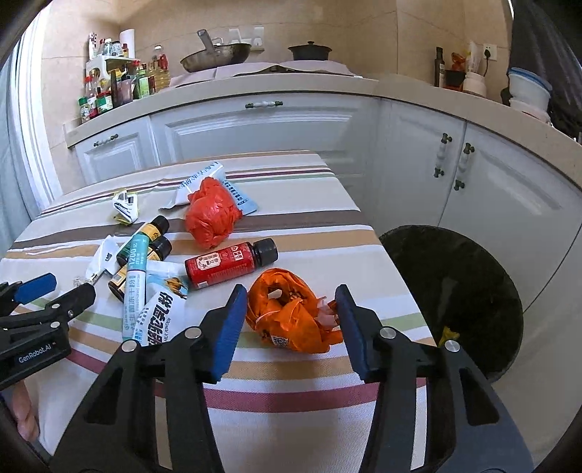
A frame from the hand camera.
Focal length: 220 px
What depth would a depth sensor at the camera report for the black bin at pixel x=455, y=291 in meters? Tell me briefly.
I'd say 0.322 metres.

How much is the distance from the black bin at pixel x=455, y=291 to the crumpled orange wrapper at pixel x=287, y=317 in meters? Tell me briefly.
Best guess: 0.377 metres.

How much is the distance from point x=330, y=116 to point x=370, y=404 in meters? Tell me briefly.
I get 0.783 metres.

I want to know how far the crumpled orange wrapper at pixel x=287, y=317 is from the camera. I need it in meters. Tell me briefly.
The camera is 0.104 metres from the crumpled orange wrapper at pixel x=287, y=317.

How far back from the lens is point x=291, y=284 in meters? Tell me briefly.
Around 0.121 metres.

Say the depth of point x=471, y=321. I need it in meters. Tell me briefly.
It's roughly 0.284 metres from the lens.

Determine whether point x=330, y=116 or point x=329, y=212 is closer to the camera. Tell me briefly.
I'd say point x=329, y=212.

